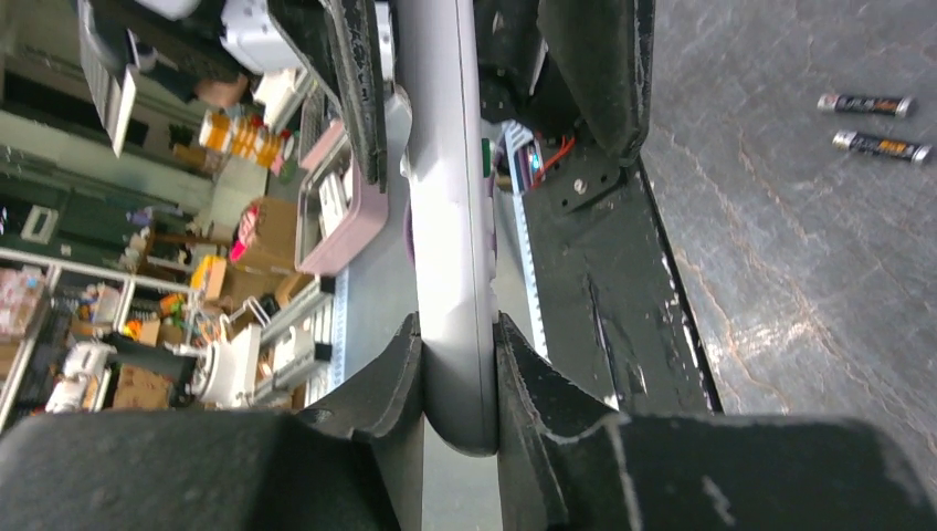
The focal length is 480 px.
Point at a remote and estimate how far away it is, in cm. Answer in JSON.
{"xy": [448, 221], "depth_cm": 11.0}
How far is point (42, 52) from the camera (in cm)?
410.9
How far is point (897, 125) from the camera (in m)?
0.250
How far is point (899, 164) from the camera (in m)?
0.246
